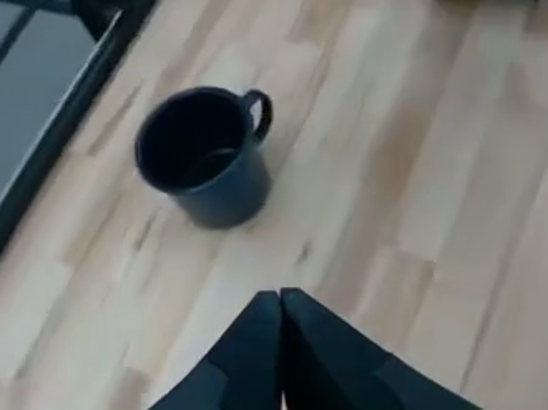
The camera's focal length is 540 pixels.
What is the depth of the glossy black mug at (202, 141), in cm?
46.2
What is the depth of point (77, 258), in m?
0.534
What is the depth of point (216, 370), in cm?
7.0
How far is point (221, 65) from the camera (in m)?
0.582
